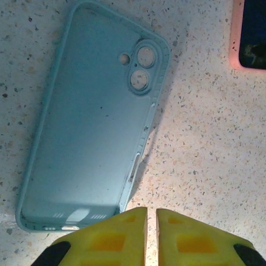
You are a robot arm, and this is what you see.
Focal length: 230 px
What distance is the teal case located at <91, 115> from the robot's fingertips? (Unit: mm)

89 mm, roughly.

